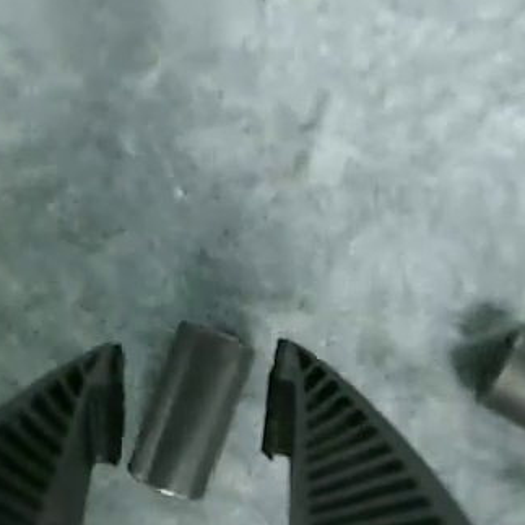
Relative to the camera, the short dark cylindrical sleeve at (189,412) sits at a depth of 15.1 cm.
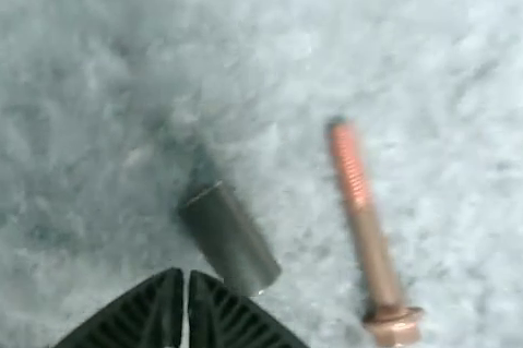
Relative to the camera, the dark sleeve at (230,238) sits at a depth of 14.4 cm.
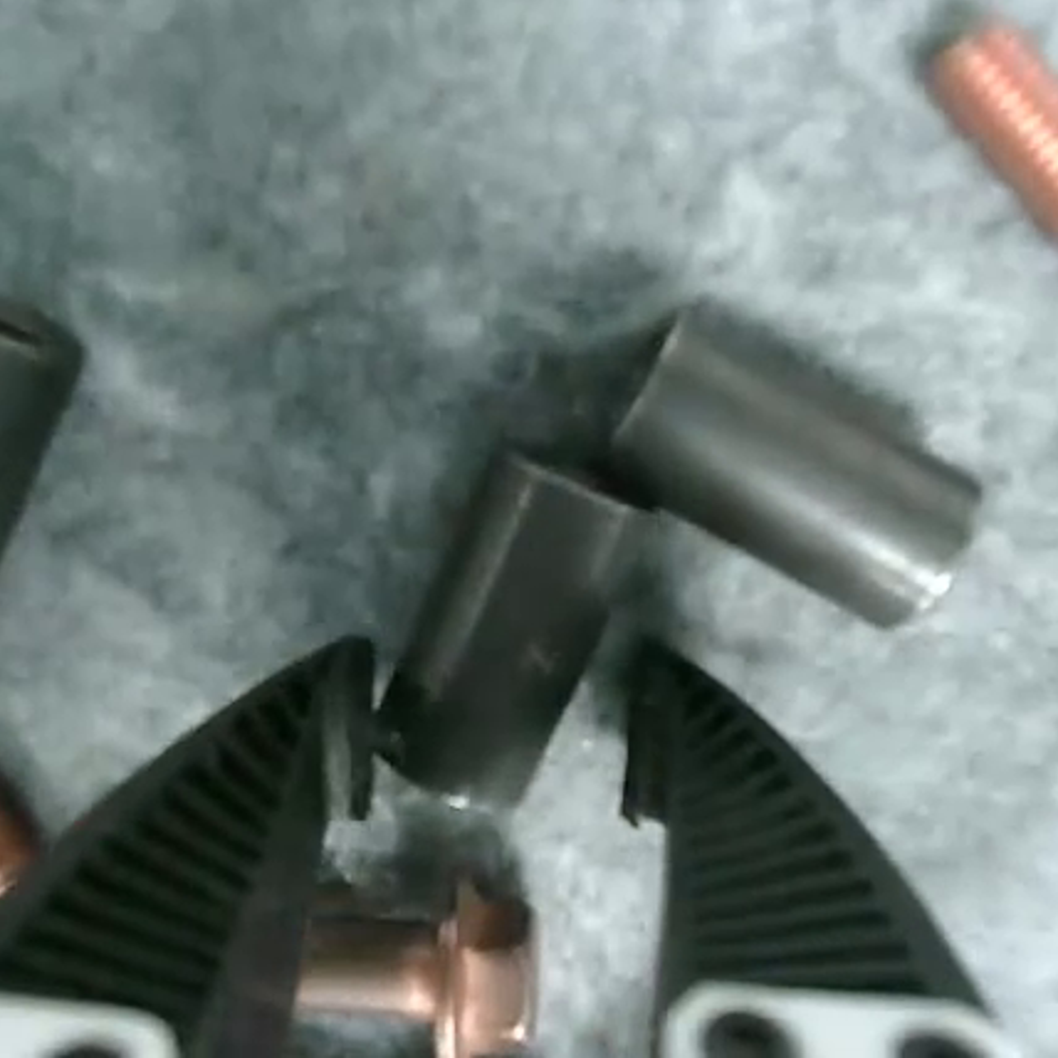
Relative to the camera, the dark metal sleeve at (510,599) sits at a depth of 10.5 cm.
